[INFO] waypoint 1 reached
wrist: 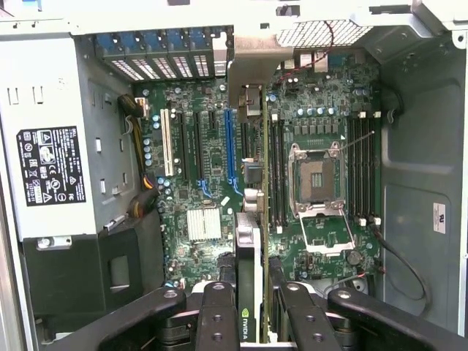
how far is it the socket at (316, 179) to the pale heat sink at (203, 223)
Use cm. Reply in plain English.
The distance is about 16.5cm.
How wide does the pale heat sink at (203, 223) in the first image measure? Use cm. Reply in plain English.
About 4.4cm, judging by the image.
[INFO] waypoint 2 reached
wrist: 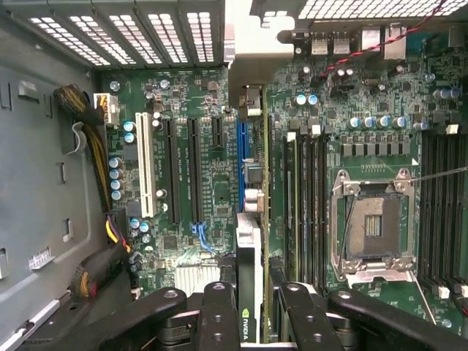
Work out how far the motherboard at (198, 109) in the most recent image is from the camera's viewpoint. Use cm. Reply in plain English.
Approximately 24.4cm.
